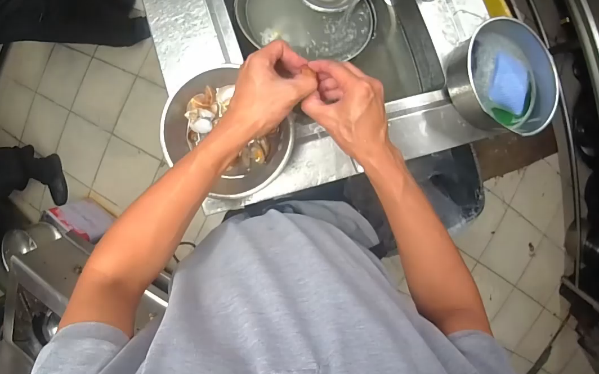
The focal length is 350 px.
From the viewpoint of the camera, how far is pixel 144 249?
1.088ft

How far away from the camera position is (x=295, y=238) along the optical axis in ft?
1.285

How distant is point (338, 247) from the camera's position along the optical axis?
1.312 feet

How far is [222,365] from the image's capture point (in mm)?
220

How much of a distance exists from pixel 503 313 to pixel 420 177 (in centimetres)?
107.2

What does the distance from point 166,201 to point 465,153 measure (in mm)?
876

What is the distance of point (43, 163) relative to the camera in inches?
57.22

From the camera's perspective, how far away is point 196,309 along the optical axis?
30.4 centimetres

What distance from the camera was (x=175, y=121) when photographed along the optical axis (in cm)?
54.5

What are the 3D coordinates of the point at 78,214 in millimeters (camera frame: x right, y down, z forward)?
(-965, 114, 1302)

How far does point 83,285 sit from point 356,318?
26.4cm

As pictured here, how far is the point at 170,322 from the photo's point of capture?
259 millimetres

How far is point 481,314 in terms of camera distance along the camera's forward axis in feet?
1.187

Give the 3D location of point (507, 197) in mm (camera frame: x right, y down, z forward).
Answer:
(988, 34, 1426)

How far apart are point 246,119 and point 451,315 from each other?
0.329 metres

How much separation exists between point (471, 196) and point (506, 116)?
1.533 ft

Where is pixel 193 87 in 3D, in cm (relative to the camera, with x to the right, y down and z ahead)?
(-17.4, -17.0, 54.7)

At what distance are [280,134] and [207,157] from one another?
211 millimetres
